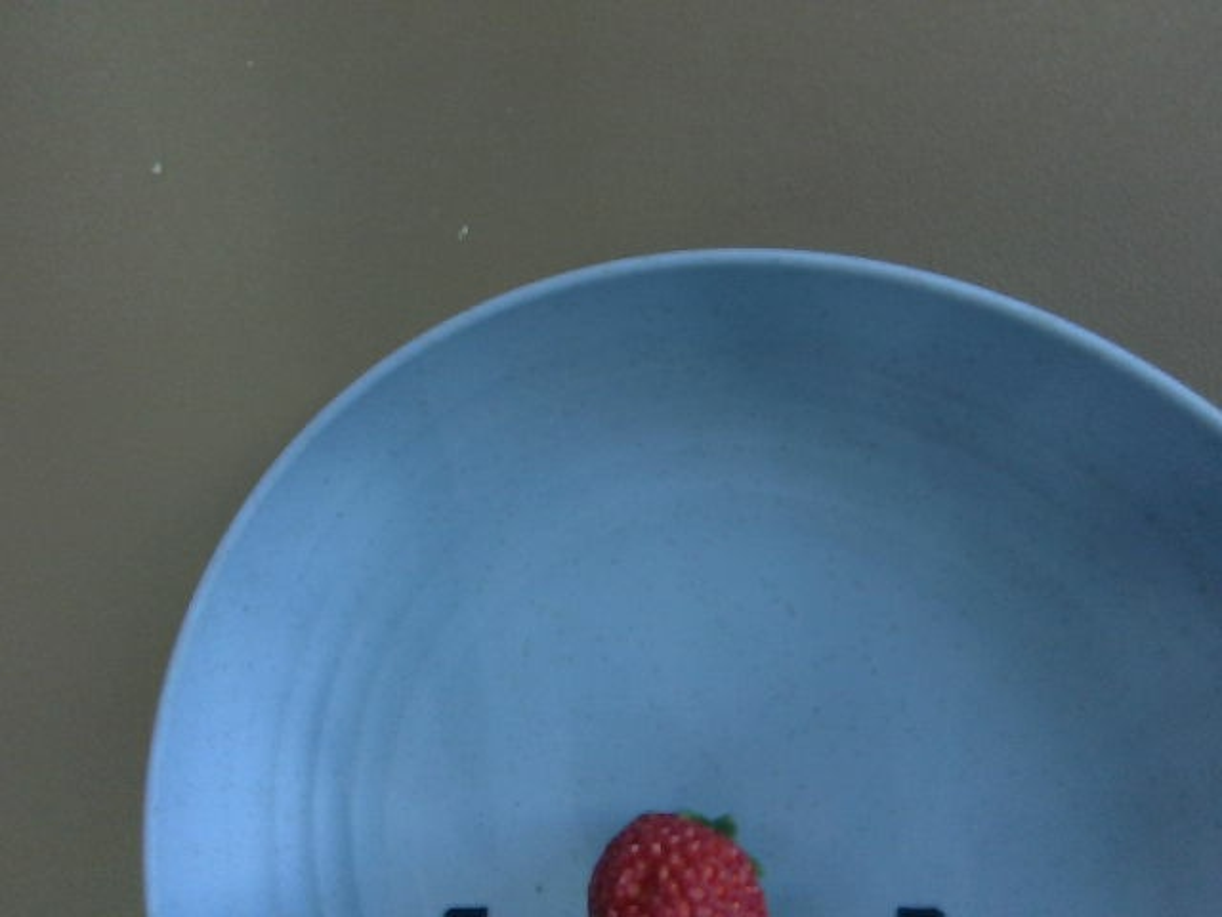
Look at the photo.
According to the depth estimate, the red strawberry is 14.5 centimetres from the camera.
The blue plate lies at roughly 15.6 centimetres from the camera.
